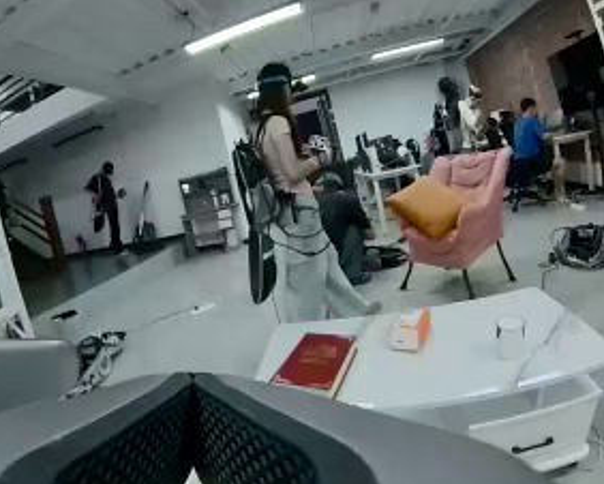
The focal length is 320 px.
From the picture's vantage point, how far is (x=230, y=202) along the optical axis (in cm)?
488.6

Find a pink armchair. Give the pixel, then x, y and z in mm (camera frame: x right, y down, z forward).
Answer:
[485,230], at (1116, -57, 1988)

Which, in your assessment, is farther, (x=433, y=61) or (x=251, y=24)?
(x=433, y=61)

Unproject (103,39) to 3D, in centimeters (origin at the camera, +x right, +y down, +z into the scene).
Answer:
(-190.1, -210.6, 250.7)

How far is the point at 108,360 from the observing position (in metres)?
1.76

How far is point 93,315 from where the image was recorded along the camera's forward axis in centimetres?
266.9

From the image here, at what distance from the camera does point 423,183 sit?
2267 mm

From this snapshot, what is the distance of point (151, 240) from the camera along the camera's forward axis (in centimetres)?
484.2

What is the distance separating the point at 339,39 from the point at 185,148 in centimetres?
301.5

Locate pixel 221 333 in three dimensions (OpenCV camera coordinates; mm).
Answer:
(-537, 648, 2209)

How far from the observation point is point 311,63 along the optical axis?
509.9 centimetres

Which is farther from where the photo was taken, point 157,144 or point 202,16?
point 157,144

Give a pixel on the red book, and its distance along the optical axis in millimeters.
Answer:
(315,360), 924 millimeters

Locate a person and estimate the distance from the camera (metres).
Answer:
[292, 200], 1.631 metres

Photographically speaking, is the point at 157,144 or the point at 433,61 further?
the point at 433,61

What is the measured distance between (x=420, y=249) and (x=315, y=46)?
13.239ft

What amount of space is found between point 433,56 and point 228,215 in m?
4.85

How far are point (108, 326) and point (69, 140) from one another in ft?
13.00

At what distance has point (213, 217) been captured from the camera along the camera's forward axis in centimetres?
486.7

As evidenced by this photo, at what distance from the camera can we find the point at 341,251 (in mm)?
2551
